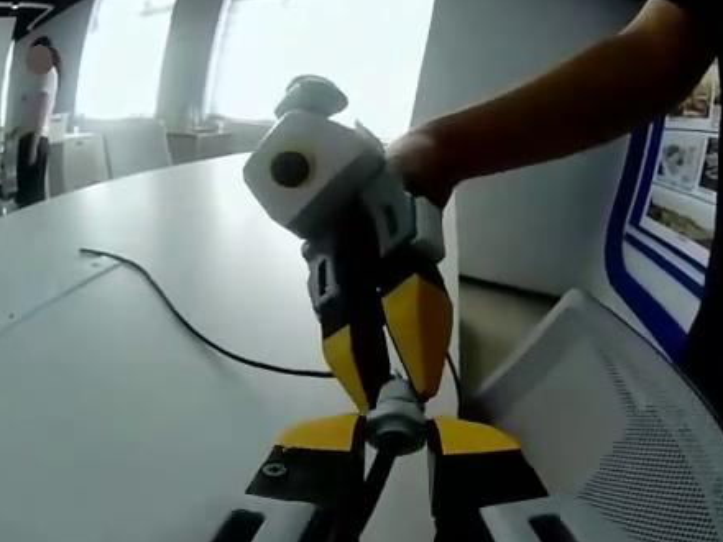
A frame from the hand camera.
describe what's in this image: Two grippers with yellow and black jaws meet at a small grey fitting on a black cable, over a white table in a bright room with a person standing in the background.
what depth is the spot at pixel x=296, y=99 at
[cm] 19.6 centimeters
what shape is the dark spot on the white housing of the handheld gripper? Round, like a circle
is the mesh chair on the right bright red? No, it's grey
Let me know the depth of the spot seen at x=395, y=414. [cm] 10.7 centimeters
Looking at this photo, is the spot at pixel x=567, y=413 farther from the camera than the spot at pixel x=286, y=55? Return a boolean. false
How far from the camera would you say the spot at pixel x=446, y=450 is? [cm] 8.5 centimeters
